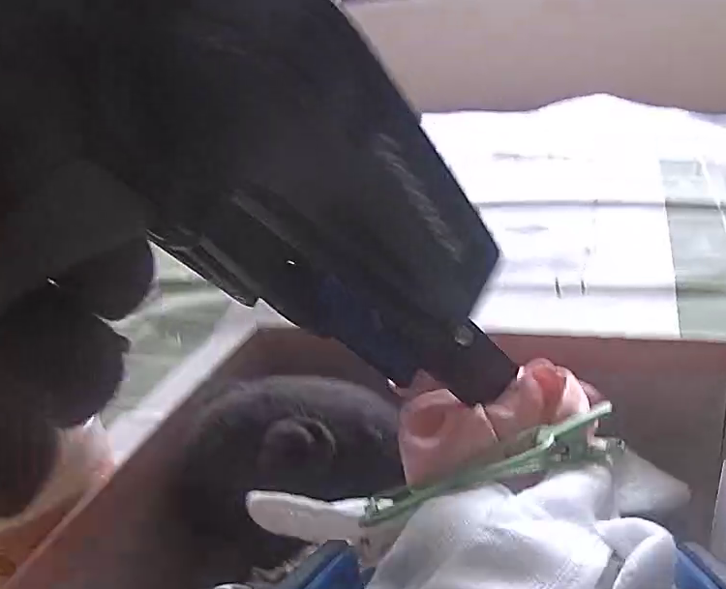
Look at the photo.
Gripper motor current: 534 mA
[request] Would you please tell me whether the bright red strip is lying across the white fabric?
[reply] The strip by the white fabric is actually green, not red.
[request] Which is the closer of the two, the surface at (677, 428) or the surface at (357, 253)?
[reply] the surface at (357, 253)
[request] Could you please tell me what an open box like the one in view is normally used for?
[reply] Holding or storing things.
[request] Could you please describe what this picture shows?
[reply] A large black device reaches down to a soft pink item beside white fabric and a thin green strip, with a dark fuzzy object in an open box behind them.
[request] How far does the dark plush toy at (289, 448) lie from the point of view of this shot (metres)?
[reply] 0.21 m
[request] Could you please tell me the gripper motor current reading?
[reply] 534 mA
